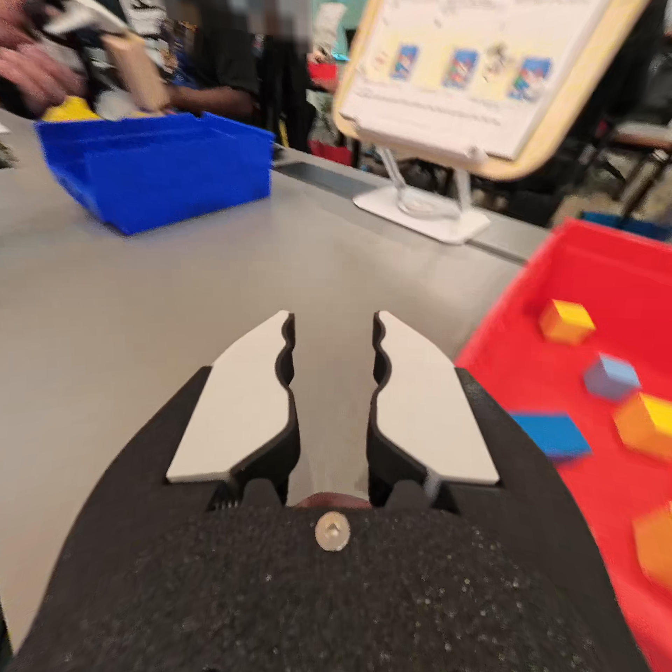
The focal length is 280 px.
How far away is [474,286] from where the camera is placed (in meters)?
0.379

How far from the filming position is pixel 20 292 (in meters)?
0.305

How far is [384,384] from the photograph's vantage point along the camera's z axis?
87mm

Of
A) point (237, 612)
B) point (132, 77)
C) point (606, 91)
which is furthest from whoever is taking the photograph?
point (606, 91)

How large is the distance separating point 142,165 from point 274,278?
228 mm

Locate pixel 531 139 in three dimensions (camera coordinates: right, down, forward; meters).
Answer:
(0.233, -0.234, 0.337)

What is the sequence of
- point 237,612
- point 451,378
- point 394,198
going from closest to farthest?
point 237,612
point 451,378
point 394,198

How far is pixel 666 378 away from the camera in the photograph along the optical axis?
27.7cm

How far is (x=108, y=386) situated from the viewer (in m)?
0.232

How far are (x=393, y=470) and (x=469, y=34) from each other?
1.753 ft

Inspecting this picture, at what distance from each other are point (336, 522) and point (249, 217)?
1.672 feet

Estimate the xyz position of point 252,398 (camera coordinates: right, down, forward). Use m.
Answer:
(-0.024, 0.018, 0.080)

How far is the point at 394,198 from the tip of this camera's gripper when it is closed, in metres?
0.534

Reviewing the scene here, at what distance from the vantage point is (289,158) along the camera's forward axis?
2.488ft

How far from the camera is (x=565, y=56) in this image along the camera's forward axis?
31.5cm

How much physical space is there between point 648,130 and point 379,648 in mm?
2637

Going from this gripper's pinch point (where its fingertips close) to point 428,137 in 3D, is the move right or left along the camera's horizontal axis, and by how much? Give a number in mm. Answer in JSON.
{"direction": "right", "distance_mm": 126}

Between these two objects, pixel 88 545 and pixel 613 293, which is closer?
pixel 88 545

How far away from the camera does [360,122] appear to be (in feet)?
1.417

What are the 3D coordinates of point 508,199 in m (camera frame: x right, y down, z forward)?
(0.825, -0.654, 1.349)

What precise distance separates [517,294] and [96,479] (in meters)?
0.316

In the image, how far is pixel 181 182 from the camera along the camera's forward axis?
41.3cm

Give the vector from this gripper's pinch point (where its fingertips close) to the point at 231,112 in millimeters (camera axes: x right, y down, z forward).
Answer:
(-426, -906, 1013)

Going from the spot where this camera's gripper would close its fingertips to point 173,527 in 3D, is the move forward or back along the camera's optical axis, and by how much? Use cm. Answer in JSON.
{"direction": "back", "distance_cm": 9.0}

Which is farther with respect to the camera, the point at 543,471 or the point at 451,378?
the point at 451,378

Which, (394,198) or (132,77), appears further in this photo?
(394,198)

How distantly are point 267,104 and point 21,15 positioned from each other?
1283mm
